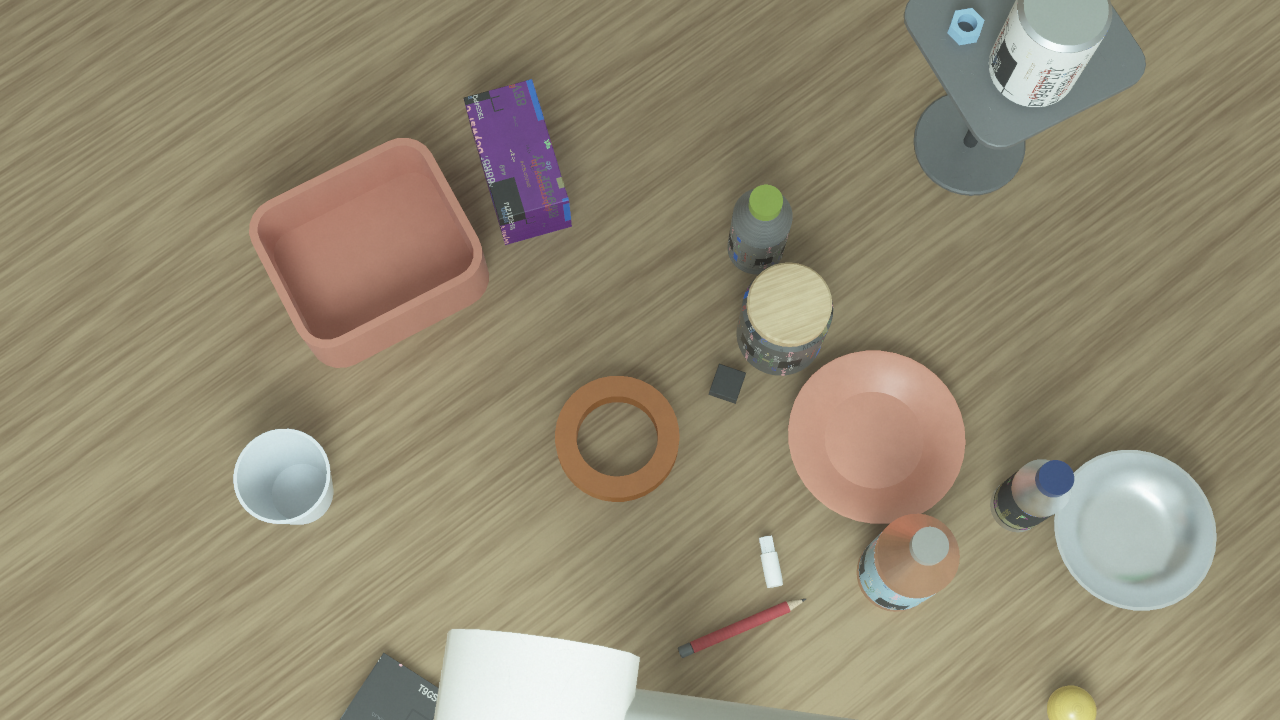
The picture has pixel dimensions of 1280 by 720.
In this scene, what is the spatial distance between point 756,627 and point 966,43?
54.9cm

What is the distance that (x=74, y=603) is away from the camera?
1.429 m

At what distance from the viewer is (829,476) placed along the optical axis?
1.453 metres

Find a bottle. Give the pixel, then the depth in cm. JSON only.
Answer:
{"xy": [1032, 494], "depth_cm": 134.0}

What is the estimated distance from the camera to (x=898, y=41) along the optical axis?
1.579m

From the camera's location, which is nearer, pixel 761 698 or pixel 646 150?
pixel 761 698

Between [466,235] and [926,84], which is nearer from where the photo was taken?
[466,235]

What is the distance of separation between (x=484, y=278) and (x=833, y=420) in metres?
0.356

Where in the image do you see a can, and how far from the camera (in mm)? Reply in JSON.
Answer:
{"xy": [1046, 48], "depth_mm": 1209}

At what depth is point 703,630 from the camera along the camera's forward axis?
1425 mm

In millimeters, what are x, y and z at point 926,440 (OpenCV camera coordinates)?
(269, 76, 1466)

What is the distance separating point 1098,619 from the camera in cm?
142.9

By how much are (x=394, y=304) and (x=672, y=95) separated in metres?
0.347

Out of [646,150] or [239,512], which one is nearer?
[239,512]

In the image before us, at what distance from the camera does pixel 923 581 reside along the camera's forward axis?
1.295 m

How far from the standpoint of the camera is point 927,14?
4.371ft

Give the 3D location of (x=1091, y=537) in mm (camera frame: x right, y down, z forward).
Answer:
(417, 164, 1445)

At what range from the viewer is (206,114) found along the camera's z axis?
61.21 inches

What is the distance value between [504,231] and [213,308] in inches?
11.46
